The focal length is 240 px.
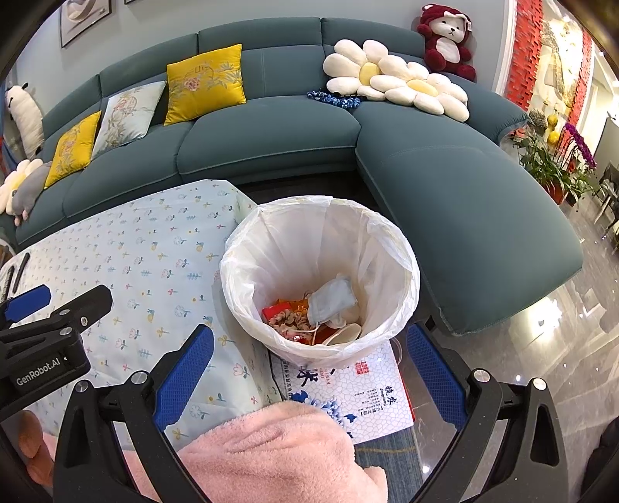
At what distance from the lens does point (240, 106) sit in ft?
2.862

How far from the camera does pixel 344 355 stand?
0.737 ft

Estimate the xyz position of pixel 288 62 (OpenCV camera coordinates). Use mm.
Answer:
(-124, -1057, 956)

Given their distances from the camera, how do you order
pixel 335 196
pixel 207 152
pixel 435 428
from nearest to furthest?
1. pixel 435 428
2. pixel 207 152
3. pixel 335 196

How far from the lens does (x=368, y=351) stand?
0.251 metres

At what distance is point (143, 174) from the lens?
0.712 meters

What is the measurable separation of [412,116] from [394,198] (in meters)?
0.499

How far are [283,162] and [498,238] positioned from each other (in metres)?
0.724

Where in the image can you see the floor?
[561,341]

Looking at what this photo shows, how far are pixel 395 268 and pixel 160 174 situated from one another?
86.4cm

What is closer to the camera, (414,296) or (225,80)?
(414,296)

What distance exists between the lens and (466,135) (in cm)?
71.7

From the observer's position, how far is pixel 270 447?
6.95 inches

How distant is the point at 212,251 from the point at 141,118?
1.042m

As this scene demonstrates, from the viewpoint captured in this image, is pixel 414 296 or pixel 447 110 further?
pixel 447 110

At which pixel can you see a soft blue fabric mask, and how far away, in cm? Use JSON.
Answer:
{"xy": [333, 300], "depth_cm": 39.7}

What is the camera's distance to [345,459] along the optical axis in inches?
6.89

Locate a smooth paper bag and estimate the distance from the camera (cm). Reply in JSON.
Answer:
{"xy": [348, 395], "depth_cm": 42.4}

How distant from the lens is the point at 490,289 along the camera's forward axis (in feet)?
1.241

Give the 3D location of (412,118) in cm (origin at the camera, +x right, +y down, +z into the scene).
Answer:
(40.1, -55.7, 76.6)
